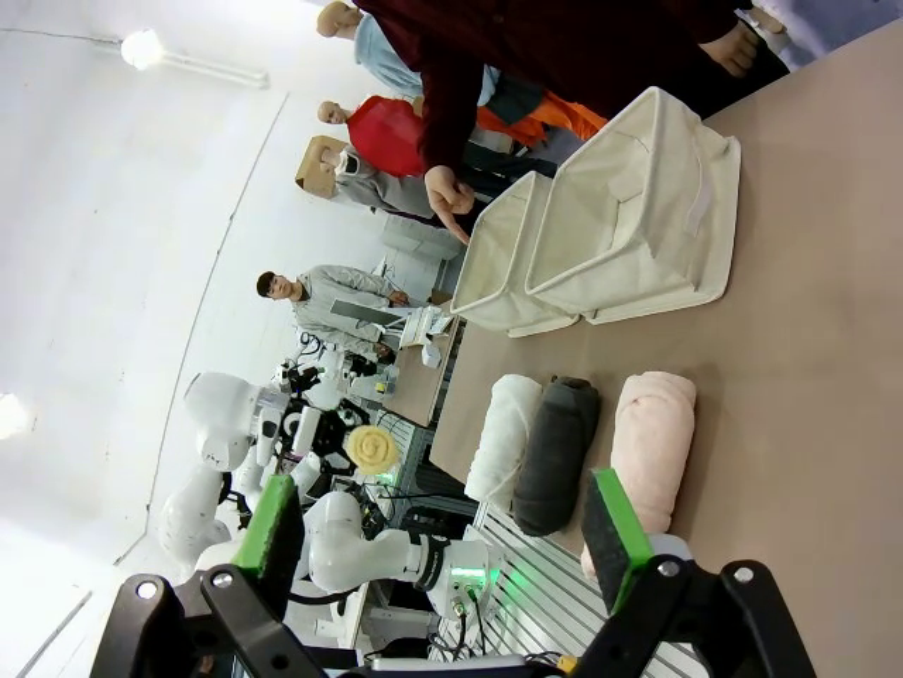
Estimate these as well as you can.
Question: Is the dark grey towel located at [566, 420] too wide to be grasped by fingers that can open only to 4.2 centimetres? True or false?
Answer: True

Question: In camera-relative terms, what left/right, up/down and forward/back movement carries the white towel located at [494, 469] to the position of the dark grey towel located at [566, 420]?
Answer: Right 7.8 centimetres; up 9.6 centimetres; back 14.2 centimetres

